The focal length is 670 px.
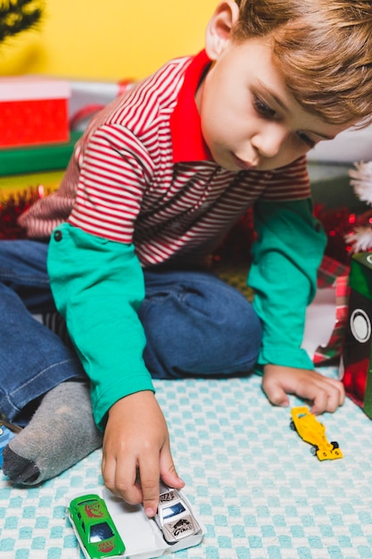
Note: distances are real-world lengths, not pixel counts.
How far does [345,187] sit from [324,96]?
1.59 ft

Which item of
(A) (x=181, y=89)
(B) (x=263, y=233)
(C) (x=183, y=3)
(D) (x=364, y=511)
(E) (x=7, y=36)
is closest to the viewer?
(D) (x=364, y=511)

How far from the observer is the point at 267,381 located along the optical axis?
81cm

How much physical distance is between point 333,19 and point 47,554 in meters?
0.53

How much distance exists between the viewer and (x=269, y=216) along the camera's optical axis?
2.88ft

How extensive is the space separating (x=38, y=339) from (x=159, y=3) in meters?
0.84

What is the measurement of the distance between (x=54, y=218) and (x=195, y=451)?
0.38 meters

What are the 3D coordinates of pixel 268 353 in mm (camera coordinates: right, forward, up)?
(103, 837, -93)

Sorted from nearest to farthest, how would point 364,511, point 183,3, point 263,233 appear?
point 364,511, point 263,233, point 183,3

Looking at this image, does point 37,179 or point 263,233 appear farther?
point 37,179

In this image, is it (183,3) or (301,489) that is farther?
(183,3)

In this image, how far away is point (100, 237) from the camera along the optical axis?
0.71m

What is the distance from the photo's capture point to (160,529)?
0.57m

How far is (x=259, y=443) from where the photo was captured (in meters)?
0.71

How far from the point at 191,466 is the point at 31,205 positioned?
1.86ft

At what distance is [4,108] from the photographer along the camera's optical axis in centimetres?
112

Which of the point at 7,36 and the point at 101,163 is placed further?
the point at 7,36

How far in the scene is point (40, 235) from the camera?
2.95ft

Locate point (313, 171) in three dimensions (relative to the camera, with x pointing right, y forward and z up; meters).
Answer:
(0.21, 1.10, 0.18)

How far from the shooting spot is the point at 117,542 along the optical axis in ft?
1.78

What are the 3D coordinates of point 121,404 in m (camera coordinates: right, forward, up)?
(-0.06, 0.63, -0.12)

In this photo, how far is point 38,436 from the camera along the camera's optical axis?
2.06ft

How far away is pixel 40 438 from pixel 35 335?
0.16m
